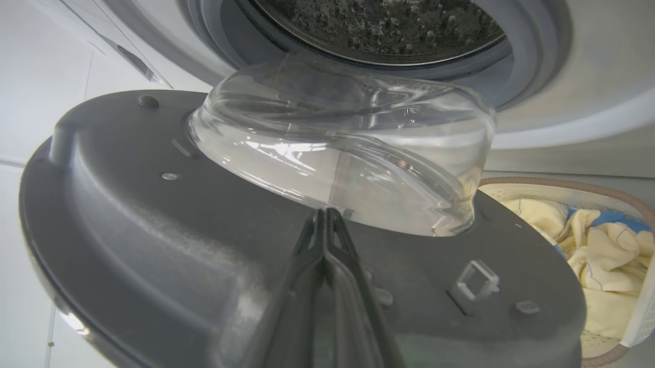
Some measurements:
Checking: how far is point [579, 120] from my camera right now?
around 209 millimetres

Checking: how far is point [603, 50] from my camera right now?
around 129 millimetres

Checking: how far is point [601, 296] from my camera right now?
around 300 millimetres

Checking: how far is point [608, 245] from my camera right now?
around 346 millimetres

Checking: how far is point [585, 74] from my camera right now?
around 154 millimetres

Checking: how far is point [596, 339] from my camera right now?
around 315 millimetres

